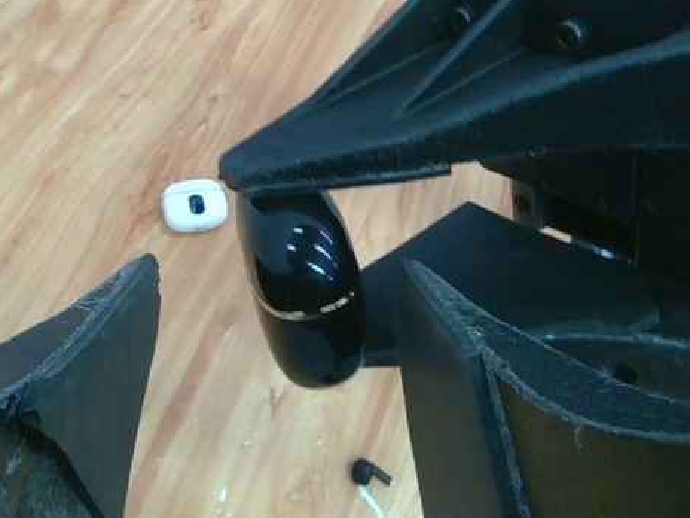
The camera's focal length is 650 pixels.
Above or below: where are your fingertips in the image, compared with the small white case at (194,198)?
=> below
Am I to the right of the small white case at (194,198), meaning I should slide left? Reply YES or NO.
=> YES
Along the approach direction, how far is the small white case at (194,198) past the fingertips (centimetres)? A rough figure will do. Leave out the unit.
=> 26
